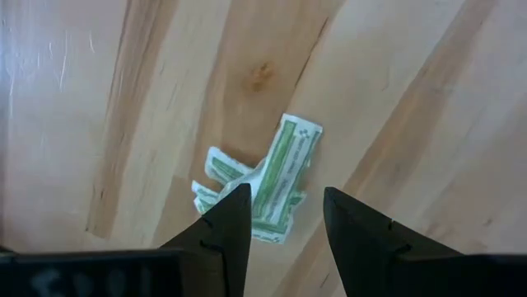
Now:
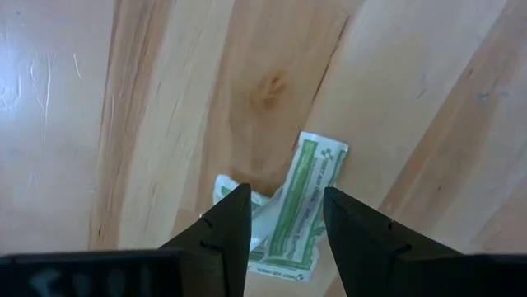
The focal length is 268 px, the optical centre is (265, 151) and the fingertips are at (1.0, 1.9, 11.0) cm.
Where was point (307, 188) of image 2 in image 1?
[285, 161]
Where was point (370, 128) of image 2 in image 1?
[341, 113]
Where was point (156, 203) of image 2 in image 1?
[154, 170]
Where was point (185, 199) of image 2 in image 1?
[180, 167]
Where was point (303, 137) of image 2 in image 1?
[285, 118]
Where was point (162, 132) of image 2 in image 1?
[164, 106]
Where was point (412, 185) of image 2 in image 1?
[375, 165]
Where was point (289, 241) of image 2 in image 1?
[268, 206]
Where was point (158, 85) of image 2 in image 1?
[163, 64]
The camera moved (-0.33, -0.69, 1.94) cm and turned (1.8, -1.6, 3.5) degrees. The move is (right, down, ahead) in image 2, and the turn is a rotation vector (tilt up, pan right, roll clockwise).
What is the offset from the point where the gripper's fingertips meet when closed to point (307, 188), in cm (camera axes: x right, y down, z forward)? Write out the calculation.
Match in image 1: (285, 161)
Lens distortion: small
Corrected for the turn = (285, 161) rotated by (-1.8, 1.6, -3.5) degrees = (293, 168)
Shift in y = 168 - 188 = -20 px
Pixels from centre = 168 - 151 = 17 px
Depth = (focal length * move down - pixels from centre * move ahead) / shift = (268 * (-0.69) - 17 * 1.94) / (-20) = (-184.92 - 32.98) / (-20) = -217.9 / (-20) = 10.9 cm
Right of the camera = (x - centre x) * depth / focal length = (307 - 265) * 10.9 / 268 = 1.7 cm
Down from the camera = (y - centre y) * depth / focal length = (188 - 151) * 10.9 / 268 = 1.5 cm
From the fingertips = (right, down, depth) - fingertips = (1.7, 1.5, 10.9) - (1.0, 1.9, 11.0) = (0.7, -0.4, -0.1) cm
Would closing now pinch that exact spot? yes
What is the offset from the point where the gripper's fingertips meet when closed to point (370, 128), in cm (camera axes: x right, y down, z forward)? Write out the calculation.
Match in image 1: (341, 113)
Lens distortion: small
Corrected for the turn = (341, 113) rotated by (-1.8, 1.6, -3.5) degrees = (347, 116)
Shift in x = 347 - 370 = -23 px
Pixels from centre = 347 - 265 = 82 px
Depth = (focal length * move right - pixels from centre * move ahead) / shift = (268 * (-0.33) - 82 * 1.94) / (-23) = (-88.44 - 159.08) / (-23) = -247.52 / (-23) = 10.8 cm
Right of the camera = (x - centre x) * depth / focal length = (370 - 265) * 10.8 / 268 = 4.2 cm
Down from the camera = (y - centre y) * depth / focal length = (128 - 151) * 10.8 / 268 = -0.9 cm
From the fingertips = (right, down, depth) - fingertips = (4.2, -0.9, 10.8) - (1.0, 1.9, 11.0) = (3.2, -2.8, -0.2) cm
Would closing now pinch that exact spot? no
